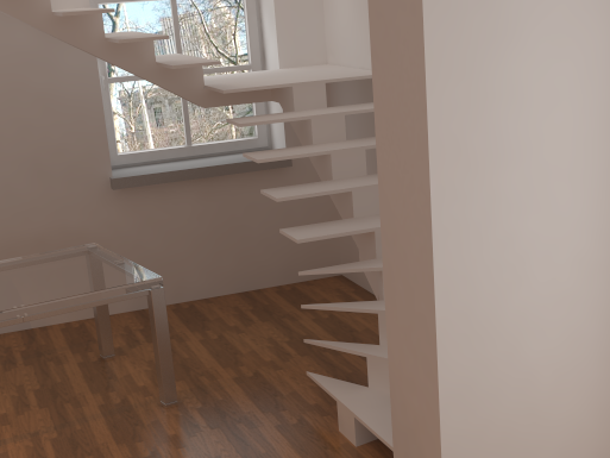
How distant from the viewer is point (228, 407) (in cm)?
586

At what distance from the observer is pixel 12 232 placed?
741 centimetres

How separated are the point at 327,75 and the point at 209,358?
2.02 metres

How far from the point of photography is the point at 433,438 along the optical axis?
14.1 feet

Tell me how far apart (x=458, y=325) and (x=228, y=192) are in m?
3.96

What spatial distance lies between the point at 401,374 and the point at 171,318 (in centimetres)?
332

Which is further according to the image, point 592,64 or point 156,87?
point 156,87

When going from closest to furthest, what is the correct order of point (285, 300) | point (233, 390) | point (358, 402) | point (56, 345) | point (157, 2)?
point (358, 402)
point (233, 390)
point (56, 345)
point (285, 300)
point (157, 2)

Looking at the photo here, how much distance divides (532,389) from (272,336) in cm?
290

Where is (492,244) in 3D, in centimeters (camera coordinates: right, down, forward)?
(74, 6, 415)

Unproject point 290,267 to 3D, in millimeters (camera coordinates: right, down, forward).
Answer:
(-109, 297, 8174)

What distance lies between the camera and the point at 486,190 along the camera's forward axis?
409 cm

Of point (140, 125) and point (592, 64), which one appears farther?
point (140, 125)

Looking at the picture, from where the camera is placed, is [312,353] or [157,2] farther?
[157,2]

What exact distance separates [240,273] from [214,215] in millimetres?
492

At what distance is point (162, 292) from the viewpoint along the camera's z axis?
19.1 feet

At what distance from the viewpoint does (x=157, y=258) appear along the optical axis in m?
7.80

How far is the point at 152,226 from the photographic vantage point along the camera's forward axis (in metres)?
7.74

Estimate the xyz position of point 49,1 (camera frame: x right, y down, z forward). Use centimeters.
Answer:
(-154, -137, 657)

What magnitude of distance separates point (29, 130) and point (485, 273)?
417cm

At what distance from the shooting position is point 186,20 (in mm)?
9658

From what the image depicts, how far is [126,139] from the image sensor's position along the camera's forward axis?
9672 millimetres

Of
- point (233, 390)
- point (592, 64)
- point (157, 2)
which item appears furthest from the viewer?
point (157, 2)
